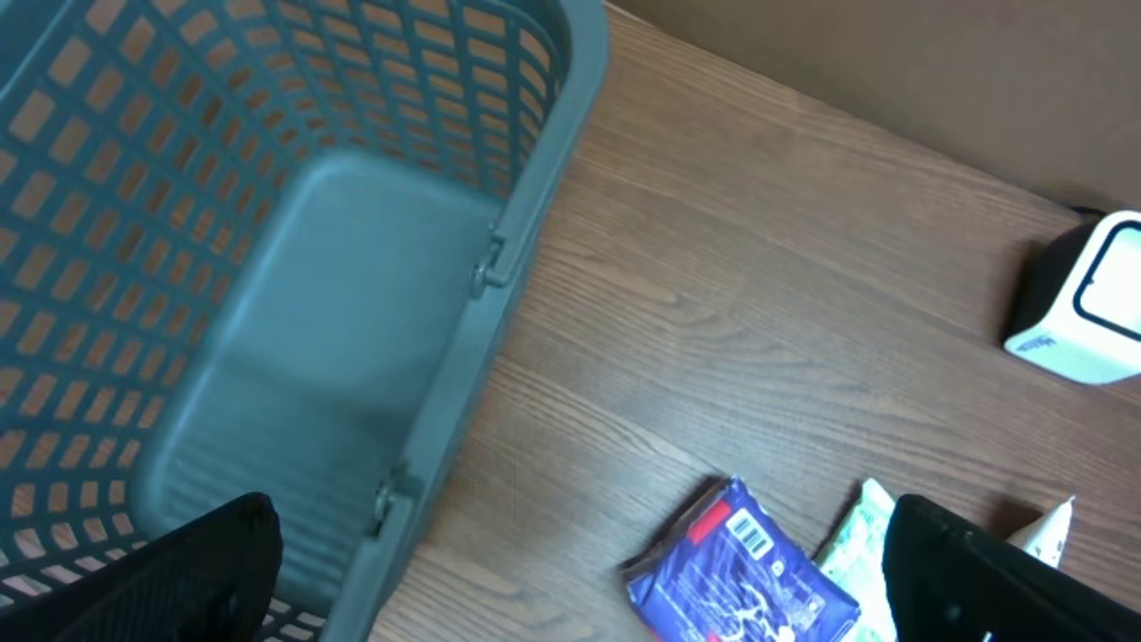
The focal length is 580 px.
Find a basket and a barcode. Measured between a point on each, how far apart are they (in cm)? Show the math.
Basket: at (282, 161), depth ≈ 49.4 cm
Barcode: at (746, 528), depth ≈ 42.3 cm
Gap across the image ≈ 47.5 cm
Depth gap = 49.4 - 42.3 = 7.1 cm
Straight-line distance = √(gap across the image² + depth gap²) = √(47.5² + 7.1²) = 48.0 cm
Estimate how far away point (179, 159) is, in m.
0.40
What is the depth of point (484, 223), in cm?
52.0
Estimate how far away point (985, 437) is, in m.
0.50
